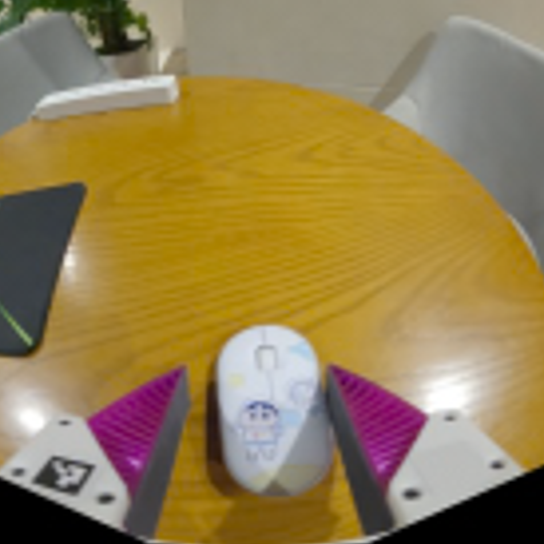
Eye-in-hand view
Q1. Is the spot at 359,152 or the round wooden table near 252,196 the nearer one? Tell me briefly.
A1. The round wooden table near 252,196, it seems.

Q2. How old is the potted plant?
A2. Can't tell from the photo.

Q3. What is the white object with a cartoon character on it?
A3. It is a computer mouse.

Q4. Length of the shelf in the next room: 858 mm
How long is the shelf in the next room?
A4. 858 mm

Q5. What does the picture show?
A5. A gripper with two magenta-and-grey fingers is positioned around a computer mouse on a round wooden table, with grey chairs and a plant behind.

